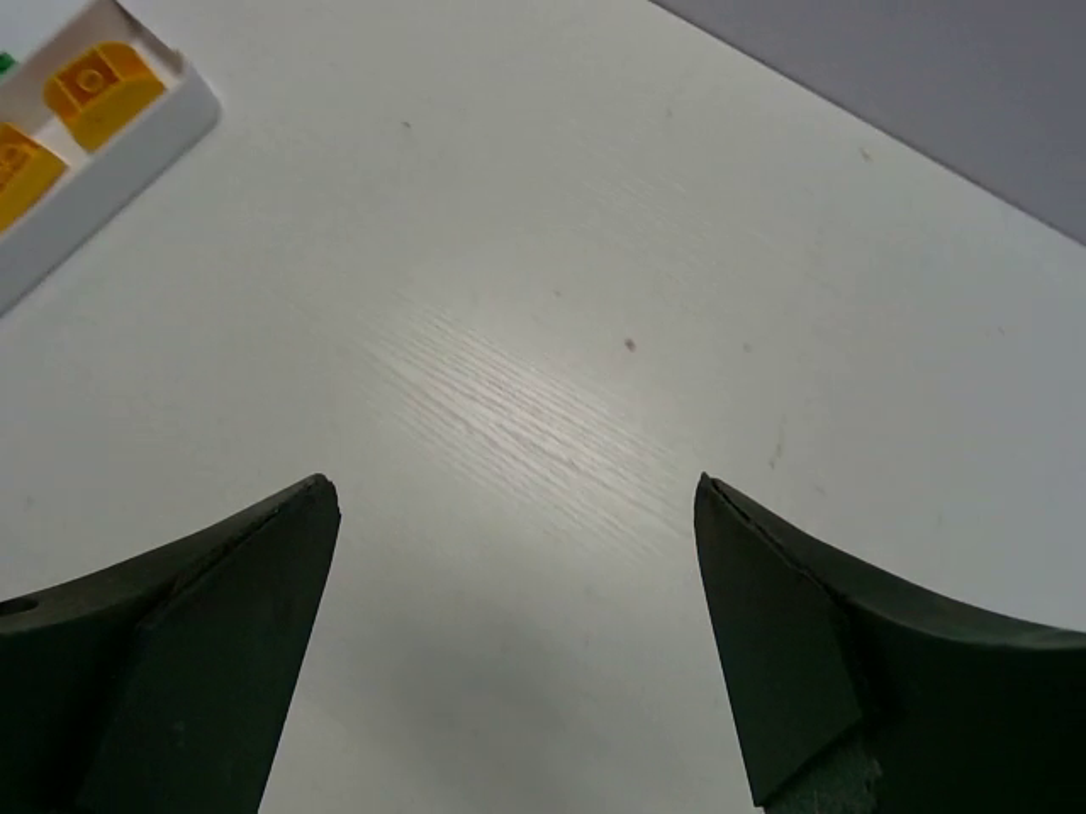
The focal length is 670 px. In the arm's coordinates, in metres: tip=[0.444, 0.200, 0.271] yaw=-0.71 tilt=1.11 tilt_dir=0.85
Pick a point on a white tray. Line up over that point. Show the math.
White tray: pixel (99, 182)
Where the gripper would land: (527, 539)
Offset right in the picture ≈ -0.261 m
Offset up in the picture ≈ 0.208 m
Picture right, in the arm's axes = (cos(yaw), sin(yaw)) = (cos(-0.71), sin(-0.71)) = (0.758, -0.652)
Picture up, in the arm's axes = (-sin(yaw), cos(yaw)) = (0.652, 0.758)
Move = offset right × picture right + offset up × picture up = -0.261 × (0.758, -0.652) + 0.208 × (0.652, 0.758) = (-0.062, 0.328) m
Goal = tip + move = (0.444, 0.200) + (-0.062, 0.328) = (0.382, 0.528) m
Distance to move = √((-0.062)² + 0.328²) = 0.334 m
Lined up to begin with (within 0.02 m)? 0.334 ≥ 0.02, so no
